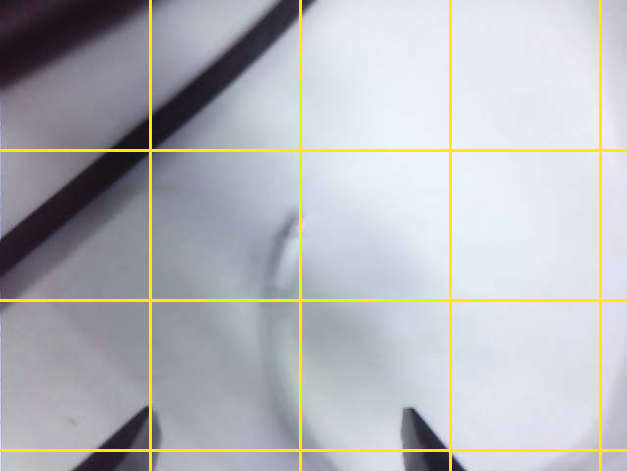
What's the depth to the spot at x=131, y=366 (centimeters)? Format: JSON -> {"result_cm": 15.0}
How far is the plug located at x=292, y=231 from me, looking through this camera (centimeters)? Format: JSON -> {"result_cm": 16.0}
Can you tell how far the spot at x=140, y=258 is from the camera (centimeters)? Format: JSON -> {"result_cm": 15.1}
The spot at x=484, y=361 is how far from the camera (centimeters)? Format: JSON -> {"result_cm": 17.2}
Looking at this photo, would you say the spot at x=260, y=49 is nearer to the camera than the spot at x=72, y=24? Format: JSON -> {"result": false}
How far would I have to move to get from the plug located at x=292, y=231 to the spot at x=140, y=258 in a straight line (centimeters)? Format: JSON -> {"result_cm": 5.2}
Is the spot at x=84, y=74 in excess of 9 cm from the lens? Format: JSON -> {"result": true}
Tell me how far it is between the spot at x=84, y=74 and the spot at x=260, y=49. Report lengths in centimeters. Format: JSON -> {"result_cm": 5.8}
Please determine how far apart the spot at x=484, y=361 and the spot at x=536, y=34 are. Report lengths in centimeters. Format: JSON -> {"result_cm": 12.8}
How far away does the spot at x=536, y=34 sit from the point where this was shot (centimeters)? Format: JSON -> {"result_cm": 17.4}
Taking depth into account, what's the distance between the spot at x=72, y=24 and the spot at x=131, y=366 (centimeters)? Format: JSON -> {"result_cm": 10.9}
